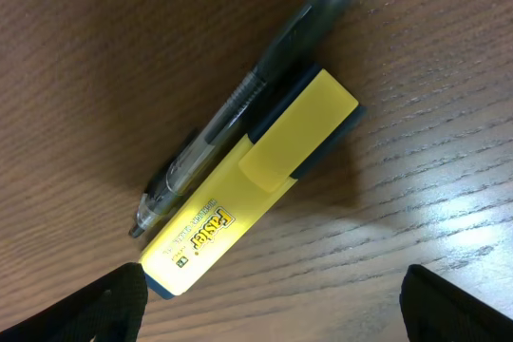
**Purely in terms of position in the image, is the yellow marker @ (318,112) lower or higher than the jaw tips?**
In the image, the yellow marker @ (318,112) appears higher than the jaw tips.

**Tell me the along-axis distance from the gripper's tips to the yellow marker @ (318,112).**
2.3 cm in the pointing direction.

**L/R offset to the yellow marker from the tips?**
My estimate is 1.5 cm right.

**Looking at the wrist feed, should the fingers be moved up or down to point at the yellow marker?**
Up from the camera's view.

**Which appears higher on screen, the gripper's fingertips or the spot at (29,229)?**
In the photo, the spot at (29,229) appears higher than the gripper's fingertips.

